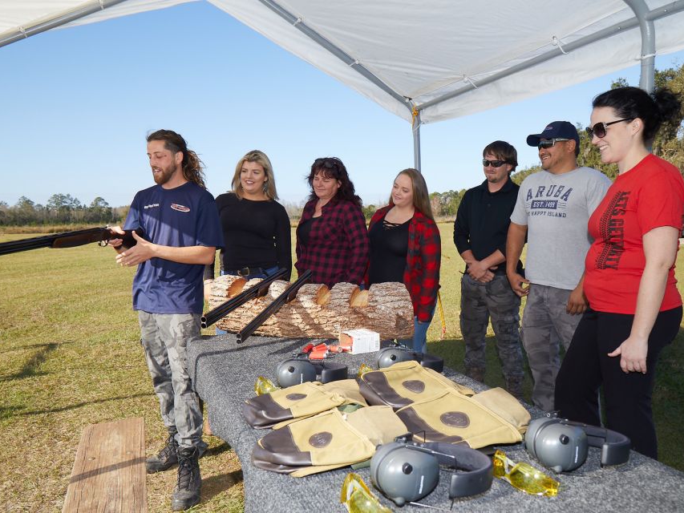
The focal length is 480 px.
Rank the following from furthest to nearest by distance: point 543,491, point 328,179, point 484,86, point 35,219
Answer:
point 35,219 → point 484,86 → point 328,179 → point 543,491

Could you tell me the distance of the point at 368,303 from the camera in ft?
10.6

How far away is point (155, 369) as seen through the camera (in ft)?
10.8

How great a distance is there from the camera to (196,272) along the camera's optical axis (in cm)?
323

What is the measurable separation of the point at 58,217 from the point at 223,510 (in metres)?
44.2

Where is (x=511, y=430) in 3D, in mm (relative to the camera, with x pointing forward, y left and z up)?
(1589, -560, -574)

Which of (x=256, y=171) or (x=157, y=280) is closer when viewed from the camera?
(x=157, y=280)

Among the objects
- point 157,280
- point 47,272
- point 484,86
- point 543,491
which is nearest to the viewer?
point 543,491

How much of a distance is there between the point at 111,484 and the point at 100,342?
5730 mm

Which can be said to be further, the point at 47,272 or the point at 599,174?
the point at 47,272

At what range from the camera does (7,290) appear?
13.8m

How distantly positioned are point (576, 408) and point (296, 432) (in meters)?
1.53

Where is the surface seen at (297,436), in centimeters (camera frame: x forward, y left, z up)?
(160, 15, -59)

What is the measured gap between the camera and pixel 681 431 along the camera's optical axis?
427 cm

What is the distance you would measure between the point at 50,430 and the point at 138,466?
7.56 feet

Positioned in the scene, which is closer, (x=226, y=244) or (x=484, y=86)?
(x=226, y=244)

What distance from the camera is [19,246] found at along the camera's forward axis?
2.36m

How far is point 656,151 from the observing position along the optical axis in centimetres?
2992

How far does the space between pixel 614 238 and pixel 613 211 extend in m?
0.12

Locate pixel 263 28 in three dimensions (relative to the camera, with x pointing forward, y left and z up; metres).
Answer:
(4.92, 0.80, 2.32)

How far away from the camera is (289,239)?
14.3 ft

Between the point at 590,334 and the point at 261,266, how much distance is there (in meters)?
2.61

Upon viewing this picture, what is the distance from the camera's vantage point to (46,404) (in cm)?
525
